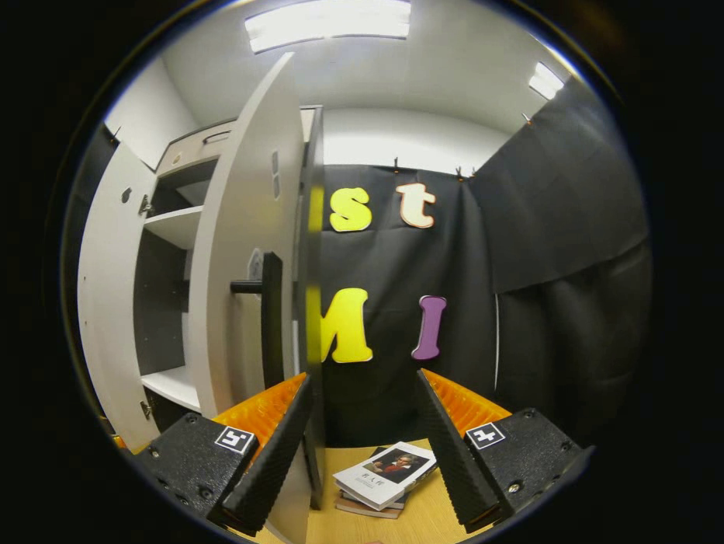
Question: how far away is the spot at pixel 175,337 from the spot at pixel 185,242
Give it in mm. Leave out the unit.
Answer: 352

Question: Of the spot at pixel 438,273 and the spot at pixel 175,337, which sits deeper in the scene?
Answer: spot at pixel 438,273

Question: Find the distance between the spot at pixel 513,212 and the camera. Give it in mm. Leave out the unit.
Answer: 927

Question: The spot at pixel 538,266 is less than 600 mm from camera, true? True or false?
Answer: False

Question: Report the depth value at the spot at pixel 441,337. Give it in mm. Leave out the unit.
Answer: 921

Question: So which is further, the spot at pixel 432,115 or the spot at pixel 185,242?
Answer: spot at pixel 432,115

